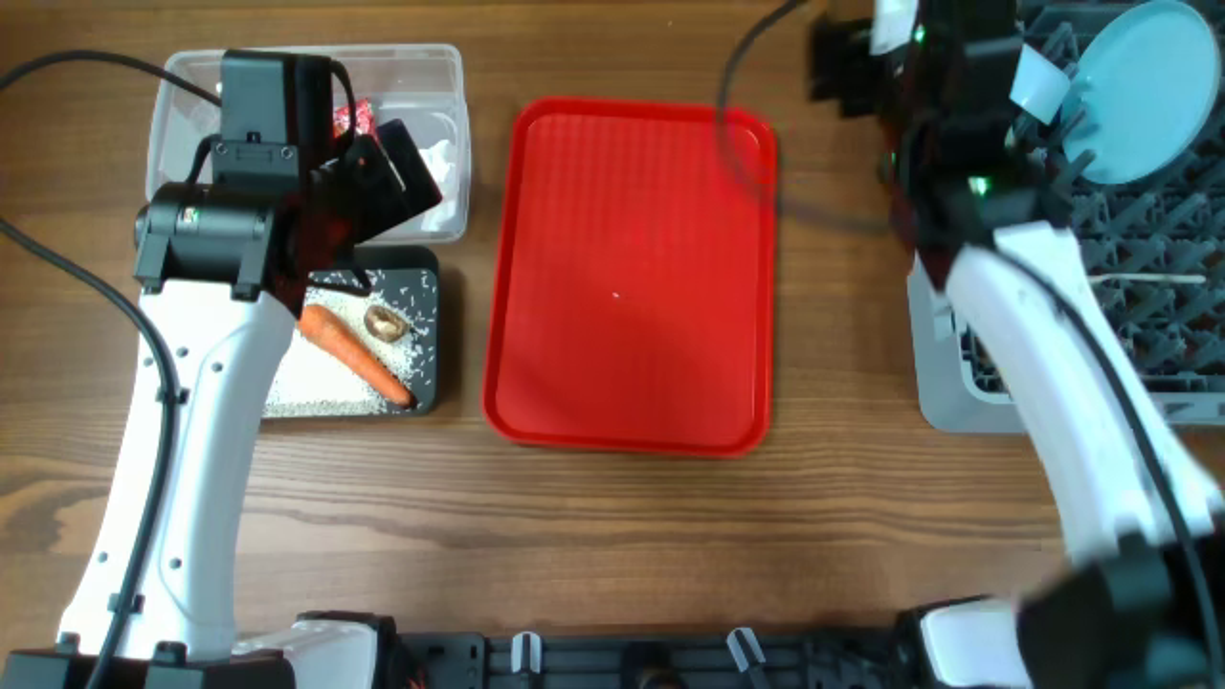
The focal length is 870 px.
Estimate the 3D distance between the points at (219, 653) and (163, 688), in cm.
3.6
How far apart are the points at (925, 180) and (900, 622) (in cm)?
38.7
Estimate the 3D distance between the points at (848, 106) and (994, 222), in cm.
20.0
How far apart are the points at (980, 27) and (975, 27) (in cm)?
0.3
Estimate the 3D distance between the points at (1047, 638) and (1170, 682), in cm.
6.0
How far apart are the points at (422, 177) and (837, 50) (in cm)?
31.5
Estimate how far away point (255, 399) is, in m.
0.451
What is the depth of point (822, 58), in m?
0.660
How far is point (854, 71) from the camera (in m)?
0.645
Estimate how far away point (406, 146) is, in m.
0.638
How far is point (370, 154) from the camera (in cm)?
61.3
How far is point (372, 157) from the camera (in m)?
0.613
